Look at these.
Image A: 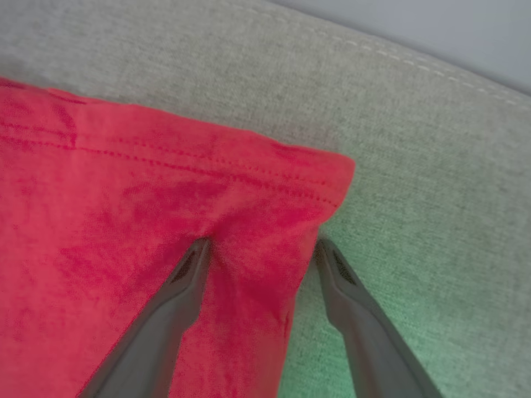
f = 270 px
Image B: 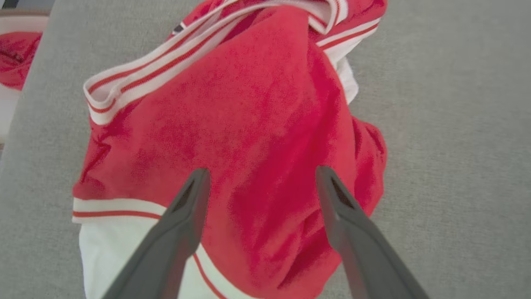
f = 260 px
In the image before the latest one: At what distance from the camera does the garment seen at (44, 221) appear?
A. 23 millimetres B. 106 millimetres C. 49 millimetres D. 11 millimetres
B. 106 millimetres
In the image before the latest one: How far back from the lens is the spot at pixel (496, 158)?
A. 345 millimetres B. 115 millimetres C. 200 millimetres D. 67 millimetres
B. 115 millimetres
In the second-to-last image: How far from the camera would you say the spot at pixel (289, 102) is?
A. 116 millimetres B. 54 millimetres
A. 116 millimetres
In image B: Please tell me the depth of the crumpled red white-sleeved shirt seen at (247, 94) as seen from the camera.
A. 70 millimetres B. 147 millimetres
B. 147 millimetres
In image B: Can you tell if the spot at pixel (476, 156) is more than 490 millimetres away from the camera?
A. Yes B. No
B. No
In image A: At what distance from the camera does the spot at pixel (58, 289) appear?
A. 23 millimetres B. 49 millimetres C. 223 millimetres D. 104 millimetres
D. 104 millimetres
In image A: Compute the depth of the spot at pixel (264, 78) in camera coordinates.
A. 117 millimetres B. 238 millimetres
A. 117 millimetres
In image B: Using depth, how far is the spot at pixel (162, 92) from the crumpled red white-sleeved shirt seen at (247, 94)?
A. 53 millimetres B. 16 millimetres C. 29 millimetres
A. 53 millimetres
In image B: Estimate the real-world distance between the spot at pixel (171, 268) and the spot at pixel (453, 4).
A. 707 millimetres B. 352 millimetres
B. 352 millimetres
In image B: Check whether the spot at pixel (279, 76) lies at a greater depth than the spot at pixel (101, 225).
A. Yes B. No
B. No
